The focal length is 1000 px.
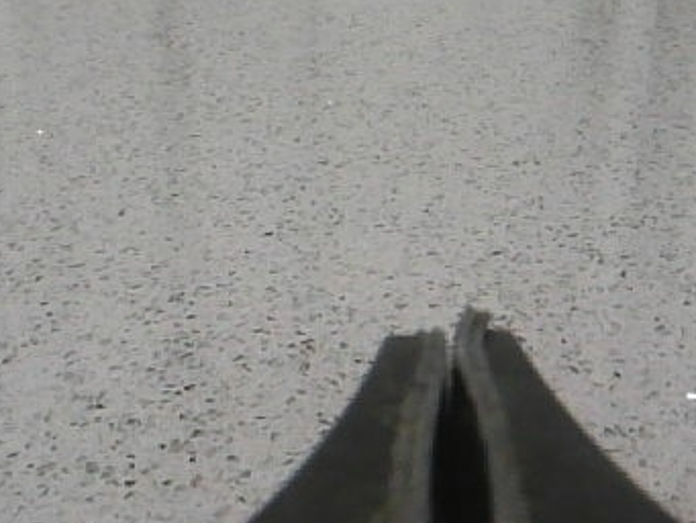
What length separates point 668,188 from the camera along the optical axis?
31.0 cm

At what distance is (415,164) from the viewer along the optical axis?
33.5cm

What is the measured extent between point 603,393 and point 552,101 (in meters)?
0.17

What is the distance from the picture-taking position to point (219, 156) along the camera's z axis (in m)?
0.35

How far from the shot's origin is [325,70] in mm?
413

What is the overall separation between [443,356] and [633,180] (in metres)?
0.22

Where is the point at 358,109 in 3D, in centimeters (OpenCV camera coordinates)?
(0.4, -5.8, 37.8)

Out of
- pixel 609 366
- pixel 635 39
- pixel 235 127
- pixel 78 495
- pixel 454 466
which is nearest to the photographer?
pixel 454 466

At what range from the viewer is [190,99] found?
0.39 meters

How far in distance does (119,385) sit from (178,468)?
34mm

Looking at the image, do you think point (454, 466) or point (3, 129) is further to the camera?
point (3, 129)

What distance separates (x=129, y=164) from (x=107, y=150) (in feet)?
0.05

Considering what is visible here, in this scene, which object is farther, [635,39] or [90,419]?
[635,39]

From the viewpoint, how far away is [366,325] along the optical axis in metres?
0.26

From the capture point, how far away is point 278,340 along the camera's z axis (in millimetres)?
255

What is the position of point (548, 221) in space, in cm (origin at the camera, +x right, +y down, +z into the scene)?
(6.0, -1.2, 29.7)

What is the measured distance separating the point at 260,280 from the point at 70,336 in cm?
5.0

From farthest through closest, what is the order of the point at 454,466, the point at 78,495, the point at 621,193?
the point at 621,193 > the point at 78,495 > the point at 454,466

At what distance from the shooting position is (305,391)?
0.779ft

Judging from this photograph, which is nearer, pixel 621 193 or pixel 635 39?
pixel 621 193

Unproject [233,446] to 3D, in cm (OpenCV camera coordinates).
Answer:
(-2.4, 3.9, 22.4)

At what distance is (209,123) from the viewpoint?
371 mm

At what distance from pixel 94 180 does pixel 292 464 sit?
155 mm
